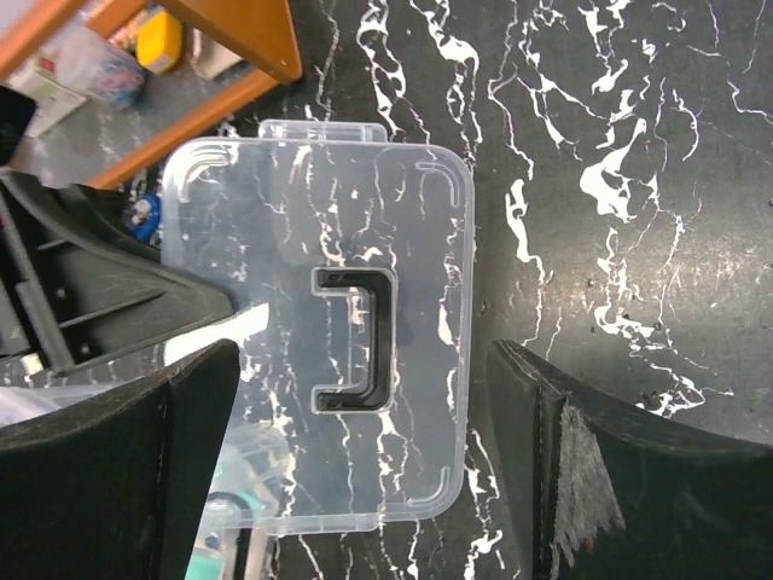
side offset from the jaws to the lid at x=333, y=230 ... 0.8in left
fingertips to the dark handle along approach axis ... 1.6in
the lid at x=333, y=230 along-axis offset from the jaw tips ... 4.3in
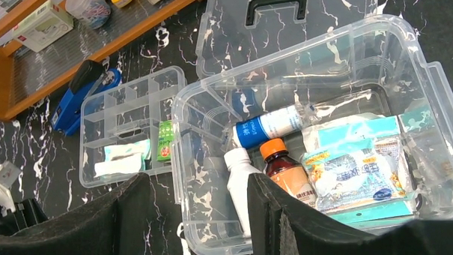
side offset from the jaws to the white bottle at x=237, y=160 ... 1.5in right
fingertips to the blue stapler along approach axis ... 12.2in
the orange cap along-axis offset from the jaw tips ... 5.1in
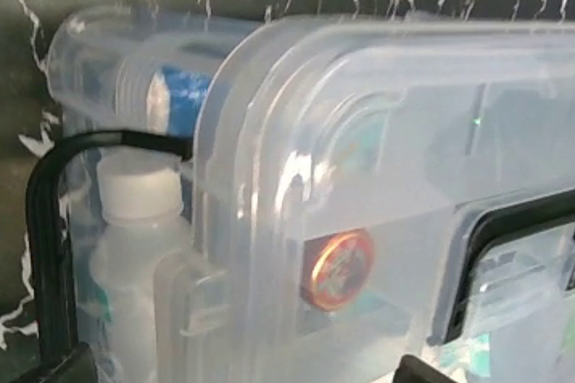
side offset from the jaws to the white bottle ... 1.4in left
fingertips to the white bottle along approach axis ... 3.2in
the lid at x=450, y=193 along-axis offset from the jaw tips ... 1.6in
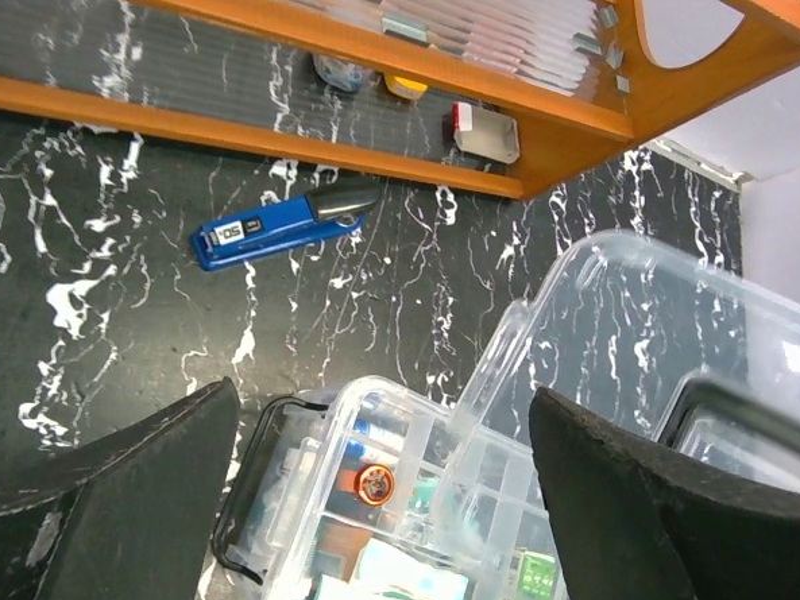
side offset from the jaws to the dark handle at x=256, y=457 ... 3.9in left
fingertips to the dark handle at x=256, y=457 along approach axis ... 4.1in
